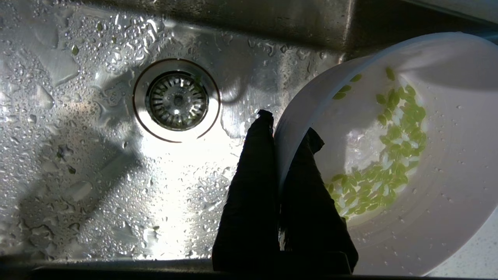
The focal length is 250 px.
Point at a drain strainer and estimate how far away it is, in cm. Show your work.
Position in the image: (175, 93)
Opposite edges: (133, 100), (219, 100)
Span in the image = 219 - 133 = 86 px
Physical span ≈ 11.6 cm
Distance from the camera = focal length * physical span / span in the image = 250 * 11.6 / 86 = 33.7 cm
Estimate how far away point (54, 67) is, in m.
0.312
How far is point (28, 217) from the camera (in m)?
0.363
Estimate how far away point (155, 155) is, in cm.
36.9
